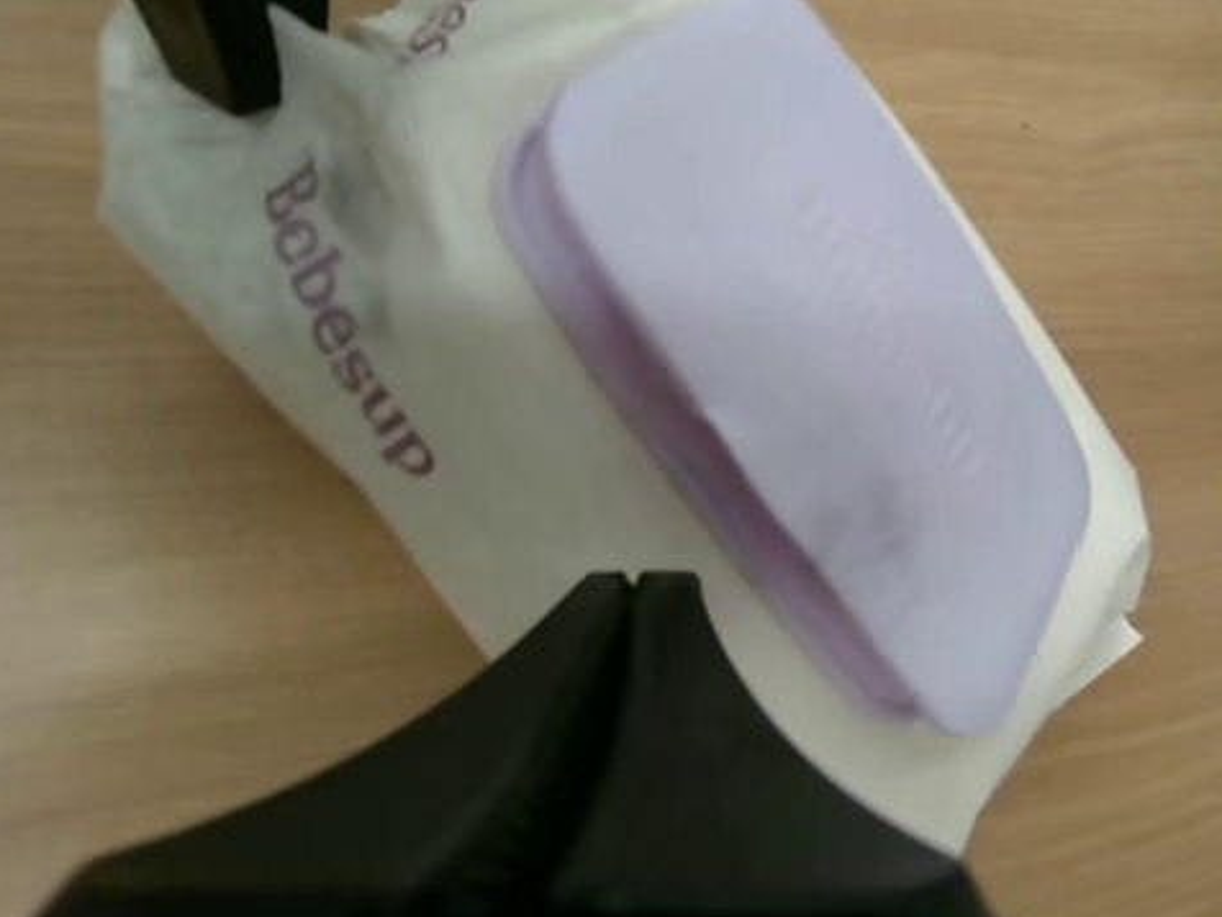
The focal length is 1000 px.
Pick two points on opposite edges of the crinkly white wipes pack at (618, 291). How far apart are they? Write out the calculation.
True size ≈ 17.0 cm
Endpoints: (375, 15), (1022, 749)
Apparent size = √((1022 - 375)² + (749 - 15)²) = 978 px
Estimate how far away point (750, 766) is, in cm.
6.8
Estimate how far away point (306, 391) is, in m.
0.147
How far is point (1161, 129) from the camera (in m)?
0.305
